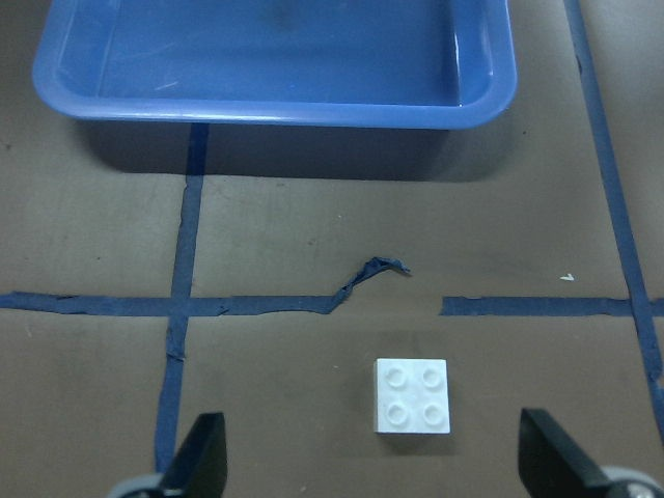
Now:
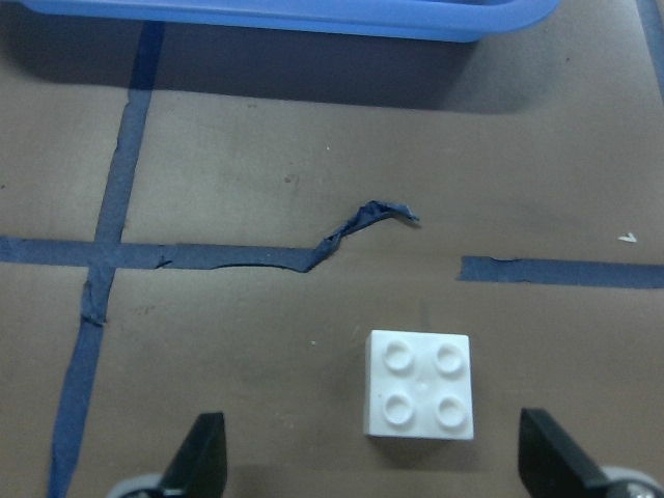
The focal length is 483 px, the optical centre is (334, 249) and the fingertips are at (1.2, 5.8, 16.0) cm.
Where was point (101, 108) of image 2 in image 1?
[166, 191]
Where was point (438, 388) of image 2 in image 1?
[424, 398]
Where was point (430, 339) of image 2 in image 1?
[418, 364]
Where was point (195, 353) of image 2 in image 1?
[251, 378]
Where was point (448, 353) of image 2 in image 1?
[431, 373]
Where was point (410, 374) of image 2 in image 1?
[405, 389]
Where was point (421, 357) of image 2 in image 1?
[412, 377]
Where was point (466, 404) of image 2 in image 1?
[444, 408]
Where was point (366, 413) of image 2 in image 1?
[375, 417]
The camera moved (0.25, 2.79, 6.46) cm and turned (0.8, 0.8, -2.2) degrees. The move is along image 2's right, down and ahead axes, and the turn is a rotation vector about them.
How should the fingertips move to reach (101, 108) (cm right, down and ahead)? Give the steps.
In image 1: (166, 191)
Lens distortion: small
Without the rotation = (166, 191) rotated by (-0.8, -0.8, 2.2) degrees = (161, 191)
Shift in y = 191 − 108 = 83 px
Pixels from centre = 191 − 249 = -58 px
Depth = (focal length × move down − pixels from centre × move ahead) / shift = (483 × 2.79 − (-58) × 6.46) / 83 = (1347.57 − (-374.68)) / 83 = 1722.25 / 83 = 20.8 cm
Right of the camera = (x − centre x) × depth / focal length = (101 − 334) × 20.8 / 483 = -10.0 cm
Down from the camera = (y − centre y) × depth / focal length = (108 − 249) × 20.8 / 483 = -6.1 cm
Offset = (right, down, depth) − fingertips = (-10.0, -6.1, 20.8) − (1.2, 5.8, 16.0) = (-11.2, -11.9, 4.8) cm
Would the fingertips close on that exact spot? no
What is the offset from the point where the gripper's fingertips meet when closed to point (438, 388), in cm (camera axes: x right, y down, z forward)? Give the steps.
In image 1: (424, 398)
Lens distortion: small
Without the rotation = (424, 398) rotated by (-0.8, -0.8, 2.2) degrees = (412, 408)
Shift in x = 412 − 438 = -26 px
Pixels from centre = 412 − 334 = 78 px
Depth = (focal length × move right − pixels from centre × move ahead) / shift = (483 × 0.25 − 78 × 6.46) / (-26) = (120.75 − 503.88) / (-26) = -383.13 / (-26) = 14.7 cm
Right of the camera = (x − centre x) × depth / focal length = (438 − 334) × 14.7 / 483 = 3.2 cm
Down from the camera = (y − centre y) × depth / focal length = (388 − 249) × 14.7 / 483 = 4.2 cm
Offset = (right, down, depth) − fingertips = (3.2, 4.2, 14.7) − (1.2, 5.8, 16.0) = (2.0, -1.6, -1.3) cm
Would the fingertips close on that exact spot? maybe
